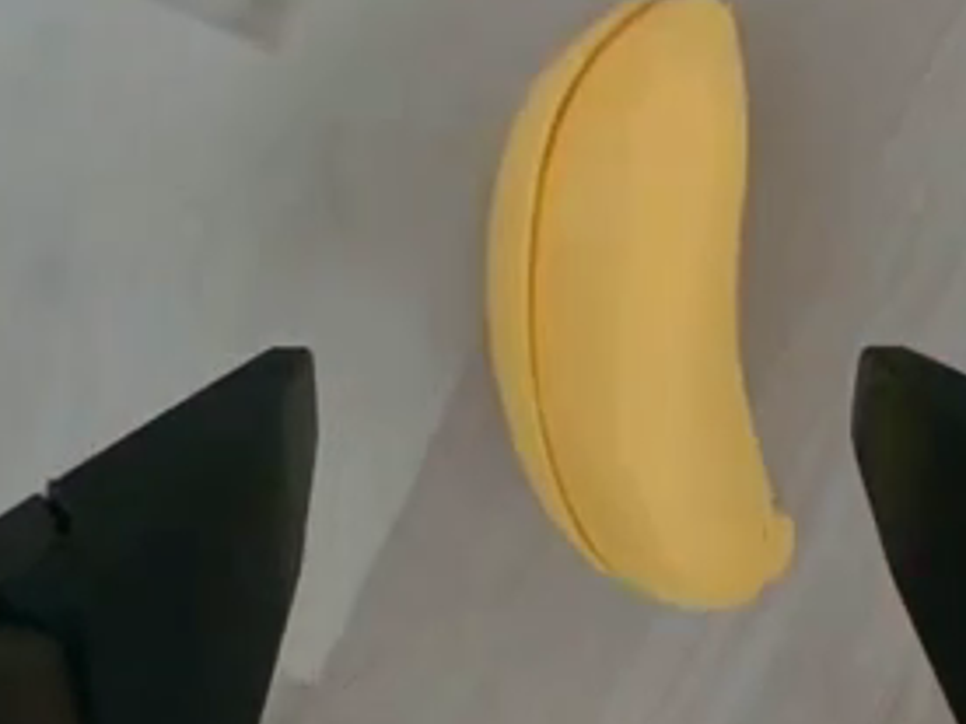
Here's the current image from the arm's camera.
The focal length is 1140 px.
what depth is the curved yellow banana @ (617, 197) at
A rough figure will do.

That's 6 inches.

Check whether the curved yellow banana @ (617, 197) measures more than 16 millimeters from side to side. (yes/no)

Yes

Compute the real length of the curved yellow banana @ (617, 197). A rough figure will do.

I'd guess 3 inches.

